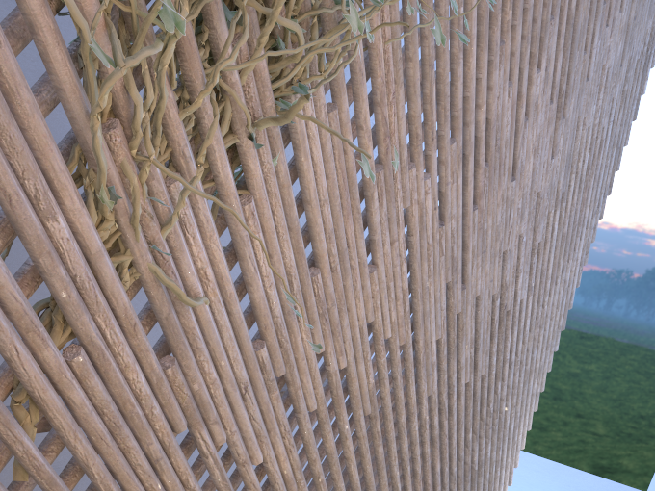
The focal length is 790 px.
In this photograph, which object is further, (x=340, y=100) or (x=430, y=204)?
(x=430, y=204)

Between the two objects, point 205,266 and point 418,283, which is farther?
point 418,283

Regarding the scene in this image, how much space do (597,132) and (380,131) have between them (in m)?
2.23

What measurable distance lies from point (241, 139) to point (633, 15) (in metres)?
2.80

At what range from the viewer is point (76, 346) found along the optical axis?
1.24 metres

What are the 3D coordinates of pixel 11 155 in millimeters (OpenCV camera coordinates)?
(-387, -102, 1095)

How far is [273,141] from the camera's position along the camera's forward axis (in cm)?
163

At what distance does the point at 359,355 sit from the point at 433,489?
51.0 inches

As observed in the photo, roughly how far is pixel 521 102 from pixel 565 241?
134 centimetres

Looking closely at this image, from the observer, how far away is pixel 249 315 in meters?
1.77

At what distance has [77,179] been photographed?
49.9 inches

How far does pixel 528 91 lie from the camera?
296cm

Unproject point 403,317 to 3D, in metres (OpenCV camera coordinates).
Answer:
(0.22, 0.19, 2.39)

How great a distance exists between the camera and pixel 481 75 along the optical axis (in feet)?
8.27

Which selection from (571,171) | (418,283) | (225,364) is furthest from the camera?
(571,171)

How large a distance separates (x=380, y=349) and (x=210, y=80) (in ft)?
3.65

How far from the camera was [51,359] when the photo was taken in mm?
1174

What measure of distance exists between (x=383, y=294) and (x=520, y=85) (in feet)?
3.09

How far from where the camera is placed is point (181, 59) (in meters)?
1.39

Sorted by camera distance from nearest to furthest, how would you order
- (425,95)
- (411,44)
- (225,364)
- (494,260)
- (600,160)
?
(225,364) < (411,44) < (425,95) < (494,260) < (600,160)

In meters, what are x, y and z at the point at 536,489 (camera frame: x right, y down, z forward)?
(2.52, 2.69, 9.31)

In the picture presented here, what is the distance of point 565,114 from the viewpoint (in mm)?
3407
